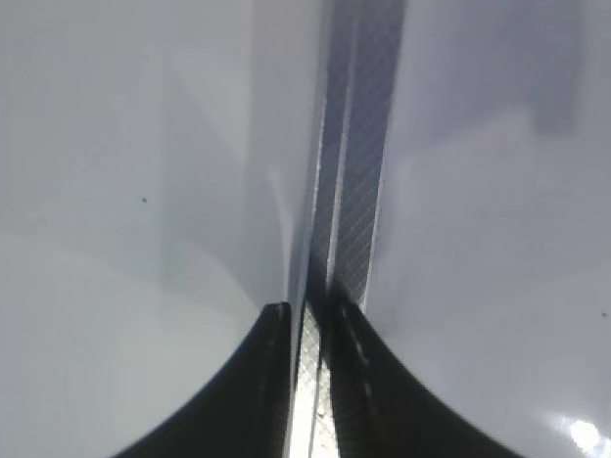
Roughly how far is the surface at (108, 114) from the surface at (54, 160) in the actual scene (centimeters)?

About 1.7 cm, straight-line.

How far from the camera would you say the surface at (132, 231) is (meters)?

Looks like 0.123 m.

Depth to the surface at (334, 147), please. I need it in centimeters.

10.9 cm.

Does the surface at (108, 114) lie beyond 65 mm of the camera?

Yes.

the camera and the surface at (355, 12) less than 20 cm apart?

Yes.

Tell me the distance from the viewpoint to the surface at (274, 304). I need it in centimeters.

It's roughly 11.7 cm from the lens.

